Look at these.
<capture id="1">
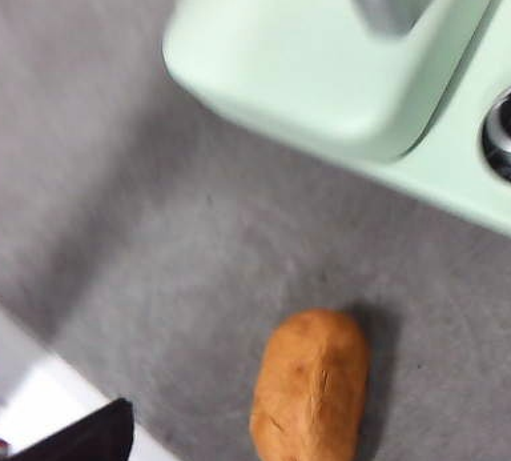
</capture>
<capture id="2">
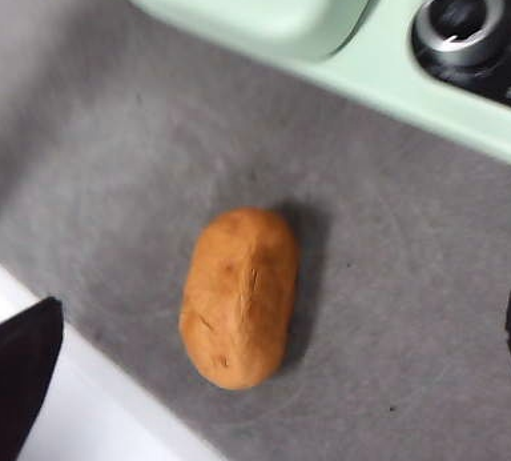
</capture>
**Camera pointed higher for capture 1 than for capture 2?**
yes

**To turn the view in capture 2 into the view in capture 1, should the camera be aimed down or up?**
up

